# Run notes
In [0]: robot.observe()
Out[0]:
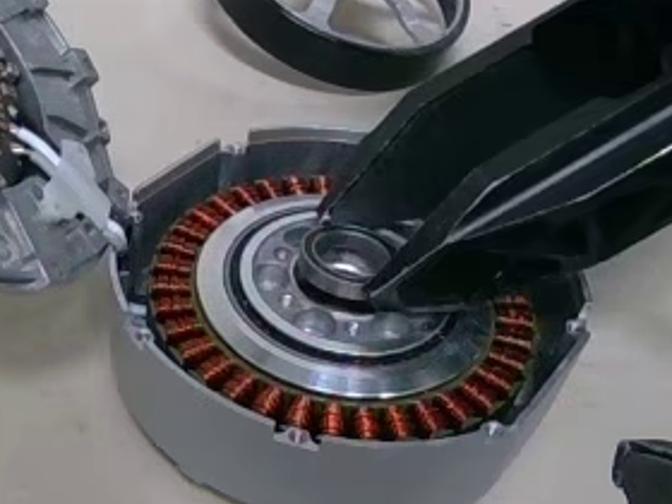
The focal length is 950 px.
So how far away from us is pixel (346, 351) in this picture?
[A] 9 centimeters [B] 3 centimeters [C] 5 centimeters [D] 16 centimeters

[D] 16 centimeters

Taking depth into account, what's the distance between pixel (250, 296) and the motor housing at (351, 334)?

2 centimeters

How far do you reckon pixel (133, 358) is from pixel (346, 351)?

4 centimeters

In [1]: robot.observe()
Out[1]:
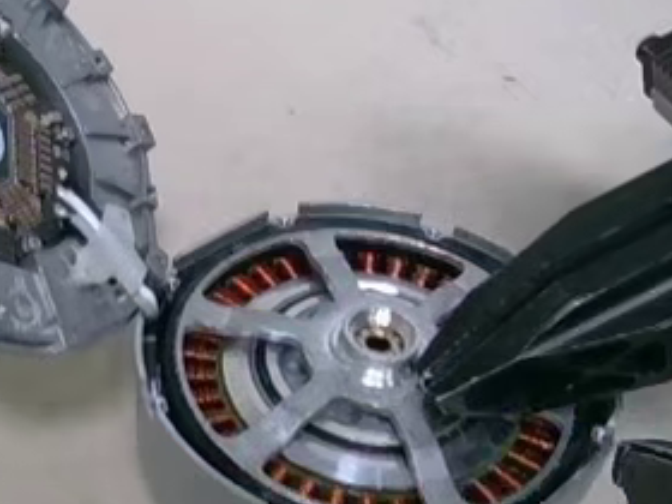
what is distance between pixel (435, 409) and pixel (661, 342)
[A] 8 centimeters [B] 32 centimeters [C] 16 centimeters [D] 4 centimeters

[D] 4 centimeters

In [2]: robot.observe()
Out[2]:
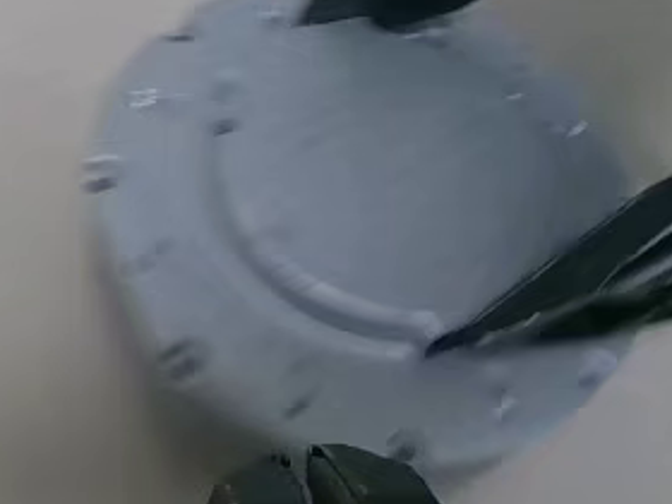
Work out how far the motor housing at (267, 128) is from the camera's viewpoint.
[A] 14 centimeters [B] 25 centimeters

[A] 14 centimeters

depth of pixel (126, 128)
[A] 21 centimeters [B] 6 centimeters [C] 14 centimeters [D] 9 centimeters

[C] 14 centimeters

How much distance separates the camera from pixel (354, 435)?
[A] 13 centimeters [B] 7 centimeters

[A] 13 centimeters

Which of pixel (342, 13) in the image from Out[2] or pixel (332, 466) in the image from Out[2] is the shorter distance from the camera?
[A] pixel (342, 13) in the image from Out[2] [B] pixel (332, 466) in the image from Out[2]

[B] pixel (332, 466) in the image from Out[2]

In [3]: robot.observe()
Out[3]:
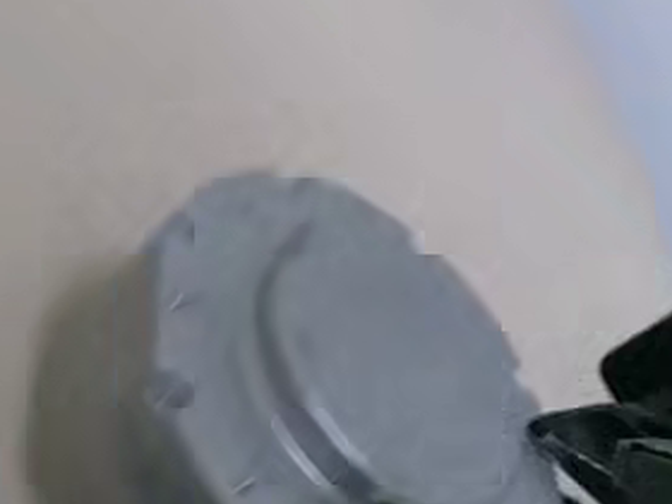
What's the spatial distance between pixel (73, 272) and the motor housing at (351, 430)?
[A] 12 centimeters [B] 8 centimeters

[B] 8 centimeters

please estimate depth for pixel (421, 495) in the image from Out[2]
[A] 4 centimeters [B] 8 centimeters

[B] 8 centimeters

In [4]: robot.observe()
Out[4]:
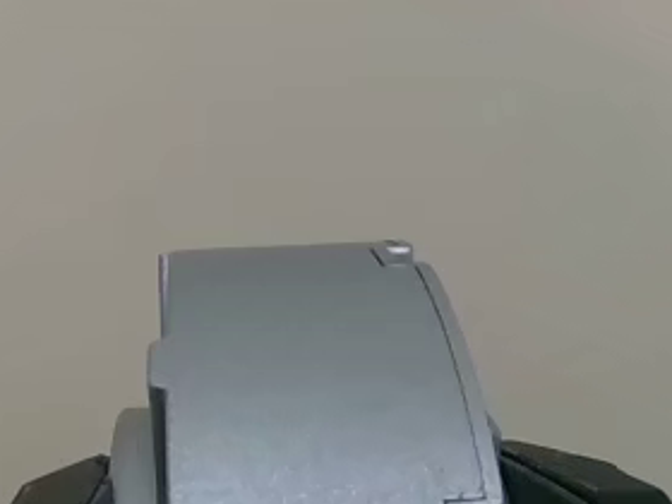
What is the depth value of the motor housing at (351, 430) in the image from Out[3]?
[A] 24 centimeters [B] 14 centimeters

[B] 14 centimeters

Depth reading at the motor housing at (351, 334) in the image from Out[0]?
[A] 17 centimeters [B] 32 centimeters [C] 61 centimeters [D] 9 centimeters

[A] 17 centimeters

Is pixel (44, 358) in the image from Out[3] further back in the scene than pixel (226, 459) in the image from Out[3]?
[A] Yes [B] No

[A] Yes

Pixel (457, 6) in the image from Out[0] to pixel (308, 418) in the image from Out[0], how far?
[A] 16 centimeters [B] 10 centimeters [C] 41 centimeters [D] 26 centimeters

[A] 16 centimeters

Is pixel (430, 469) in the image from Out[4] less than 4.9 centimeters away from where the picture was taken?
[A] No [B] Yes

[A] No

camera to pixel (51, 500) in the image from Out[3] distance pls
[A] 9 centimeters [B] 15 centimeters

[B] 15 centimeters

